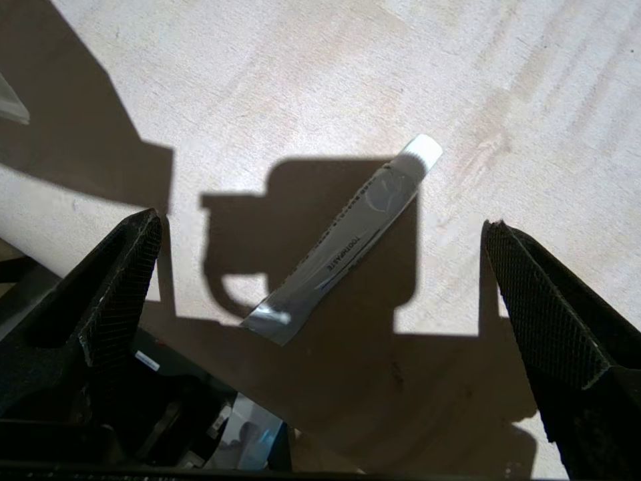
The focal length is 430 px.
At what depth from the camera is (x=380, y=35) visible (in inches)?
5.02

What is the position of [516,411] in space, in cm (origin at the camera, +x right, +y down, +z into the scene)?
(6.0, 5.3, 13.6)

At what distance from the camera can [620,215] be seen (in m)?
0.133

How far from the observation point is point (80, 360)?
0.233ft

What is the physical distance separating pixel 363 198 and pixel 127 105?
0.076m

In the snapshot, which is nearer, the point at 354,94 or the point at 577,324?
the point at 577,324

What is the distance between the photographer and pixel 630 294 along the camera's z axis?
135mm

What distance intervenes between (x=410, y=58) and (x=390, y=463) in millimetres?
126

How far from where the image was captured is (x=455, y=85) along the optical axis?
0.129 metres

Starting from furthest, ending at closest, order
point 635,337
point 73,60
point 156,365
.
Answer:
point 156,365
point 73,60
point 635,337

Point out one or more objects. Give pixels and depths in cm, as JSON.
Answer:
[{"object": "toothpaste tube", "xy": [343, 248], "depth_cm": 11.9}]

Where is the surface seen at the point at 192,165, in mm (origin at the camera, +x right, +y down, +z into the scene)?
(-39, -23, 128)

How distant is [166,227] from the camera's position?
13.0 cm

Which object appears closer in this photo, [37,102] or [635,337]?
[635,337]

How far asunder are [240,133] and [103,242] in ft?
0.174

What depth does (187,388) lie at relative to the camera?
2.308 feet

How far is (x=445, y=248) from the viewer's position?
0.434 ft

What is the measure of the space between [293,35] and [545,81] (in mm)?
75
